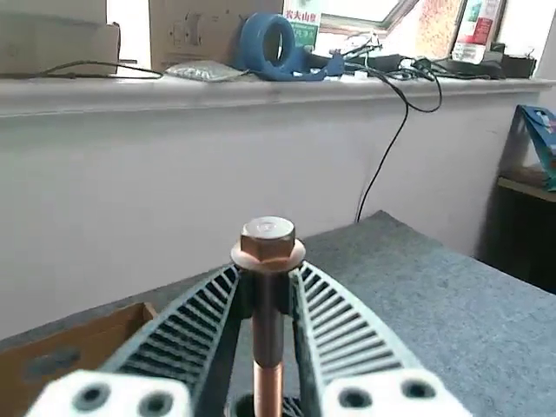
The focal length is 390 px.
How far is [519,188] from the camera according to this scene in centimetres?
110.3

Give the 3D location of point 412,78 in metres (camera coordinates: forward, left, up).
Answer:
(0.712, -0.243, 0.235)

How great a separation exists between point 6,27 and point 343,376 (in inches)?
14.94

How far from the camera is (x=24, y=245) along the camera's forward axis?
0.402 meters

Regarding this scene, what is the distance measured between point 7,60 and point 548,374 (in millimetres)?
613

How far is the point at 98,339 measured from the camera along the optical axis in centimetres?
37.9

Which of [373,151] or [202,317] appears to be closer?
[202,317]

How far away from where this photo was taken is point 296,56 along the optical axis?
0.562m

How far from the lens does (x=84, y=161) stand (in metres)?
0.408

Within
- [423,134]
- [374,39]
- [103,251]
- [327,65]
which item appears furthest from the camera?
[423,134]

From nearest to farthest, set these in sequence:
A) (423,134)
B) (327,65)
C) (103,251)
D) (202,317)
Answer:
1. (202,317)
2. (103,251)
3. (327,65)
4. (423,134)

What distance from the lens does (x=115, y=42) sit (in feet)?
1.278

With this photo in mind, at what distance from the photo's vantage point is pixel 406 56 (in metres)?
0.763

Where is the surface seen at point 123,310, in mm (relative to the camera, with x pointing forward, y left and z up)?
(384, 150, -100)

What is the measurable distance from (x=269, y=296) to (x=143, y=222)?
0.401 meters

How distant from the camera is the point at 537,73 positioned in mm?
1060

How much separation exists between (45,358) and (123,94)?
0.257 m

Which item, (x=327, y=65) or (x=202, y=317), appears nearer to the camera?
(x=202, y=317)

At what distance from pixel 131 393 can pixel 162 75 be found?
427 mm

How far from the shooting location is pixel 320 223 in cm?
69.9

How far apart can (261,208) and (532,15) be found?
976 millimetres

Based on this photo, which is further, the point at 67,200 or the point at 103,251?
the point at 103,251

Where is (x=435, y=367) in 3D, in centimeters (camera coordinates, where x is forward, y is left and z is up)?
(43.1, -17.3, -17.4)
